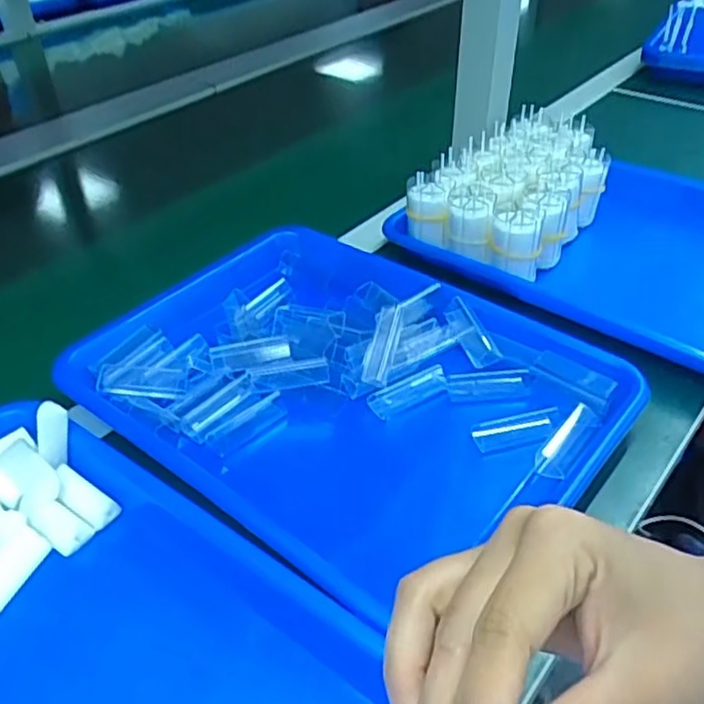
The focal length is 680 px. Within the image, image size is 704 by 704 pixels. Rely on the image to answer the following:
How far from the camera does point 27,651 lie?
13.48 inches

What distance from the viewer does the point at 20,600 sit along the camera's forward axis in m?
0.360

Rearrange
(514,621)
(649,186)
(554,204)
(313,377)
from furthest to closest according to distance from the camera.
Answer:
(649,186), (554,204), (313,377), (514,621)

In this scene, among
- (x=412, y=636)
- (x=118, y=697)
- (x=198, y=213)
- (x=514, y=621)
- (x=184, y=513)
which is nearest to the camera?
(x=514, y=621)

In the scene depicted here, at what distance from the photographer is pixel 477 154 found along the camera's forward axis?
61.2 cm

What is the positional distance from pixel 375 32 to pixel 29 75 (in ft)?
2.102

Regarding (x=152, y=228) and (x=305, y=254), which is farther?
(x=152, y=228)

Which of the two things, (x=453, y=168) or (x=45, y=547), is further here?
(x=453, y=168)

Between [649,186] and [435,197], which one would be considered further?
[649,186]

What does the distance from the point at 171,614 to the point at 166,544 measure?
0.037 meters

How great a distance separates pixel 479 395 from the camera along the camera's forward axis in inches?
18.34

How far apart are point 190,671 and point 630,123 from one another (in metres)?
0.826

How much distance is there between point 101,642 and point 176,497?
0.262 feet

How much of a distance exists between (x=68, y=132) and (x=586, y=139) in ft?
2.529

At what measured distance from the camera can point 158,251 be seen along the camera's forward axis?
1.379m

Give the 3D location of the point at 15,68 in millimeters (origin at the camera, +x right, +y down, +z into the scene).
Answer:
(-602, -507, 1226)

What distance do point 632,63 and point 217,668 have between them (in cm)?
91.1

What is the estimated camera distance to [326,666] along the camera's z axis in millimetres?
319

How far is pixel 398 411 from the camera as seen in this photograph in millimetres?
461

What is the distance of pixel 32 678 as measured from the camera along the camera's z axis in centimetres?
33.3

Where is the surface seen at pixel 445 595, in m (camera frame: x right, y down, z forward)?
(0.031, 0.080, 0.225)

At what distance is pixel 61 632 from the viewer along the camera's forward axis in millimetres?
350

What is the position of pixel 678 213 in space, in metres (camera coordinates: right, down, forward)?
(0.296, -0.125, 0.621)
